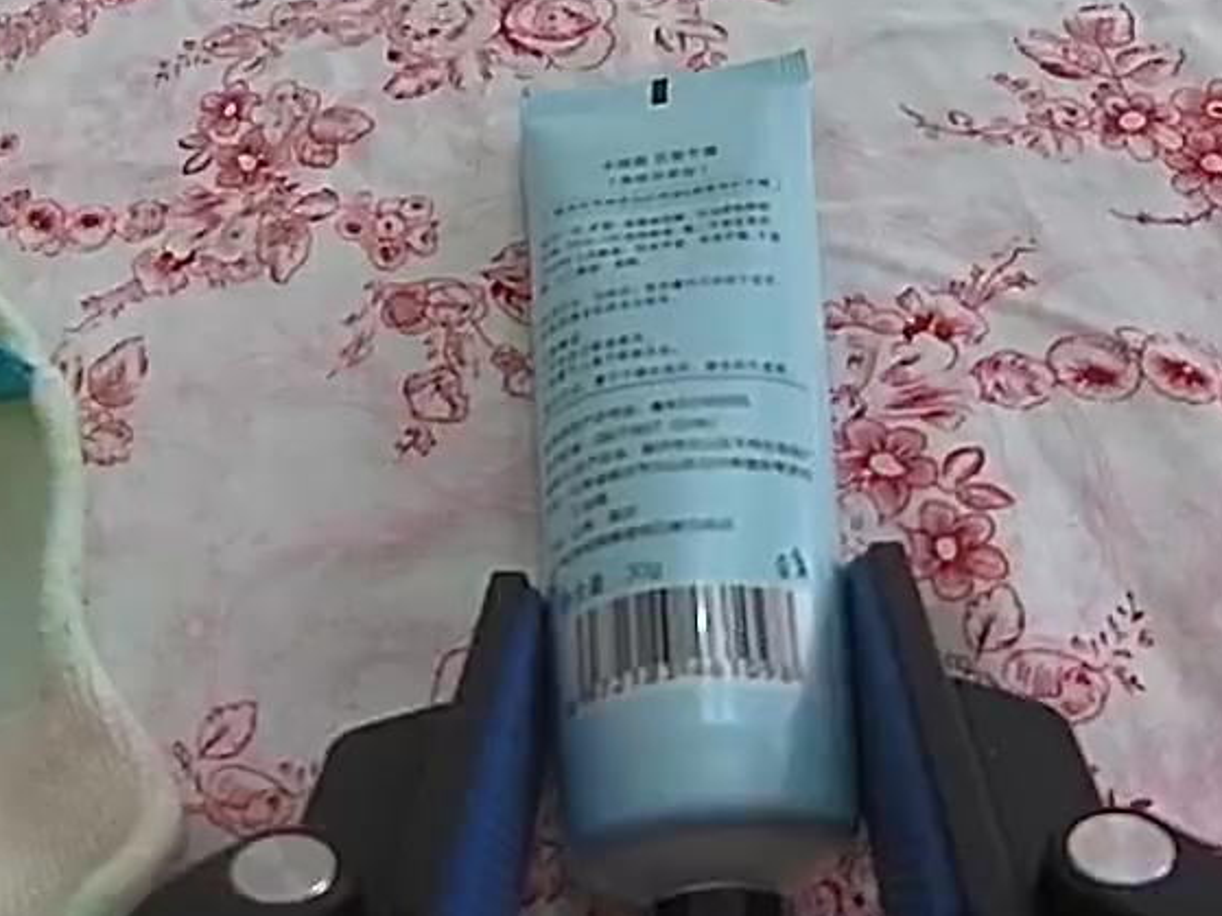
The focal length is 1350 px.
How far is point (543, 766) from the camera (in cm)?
10.9
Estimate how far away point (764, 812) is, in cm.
9.9
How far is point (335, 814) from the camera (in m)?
0.084
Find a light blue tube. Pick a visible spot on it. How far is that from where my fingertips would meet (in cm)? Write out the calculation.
Where the fingertips would meet: at (711, 665), depth ≈ 12.9 cm
Light blue tube: at (689, 442), depth ≈ 12.1 cm
Ahead = object depth − fingertip depth = 12.1 − 12.9 = -0.8 cm
Right of the fingertips ≈ -0.2 cm
Down from the fingertips ≈ -2.3 cm
Total distance = √(ahead² + right² + down²) = √((-0.8)² + (-0.2)² + (-2.3)²) = 2.4 cm
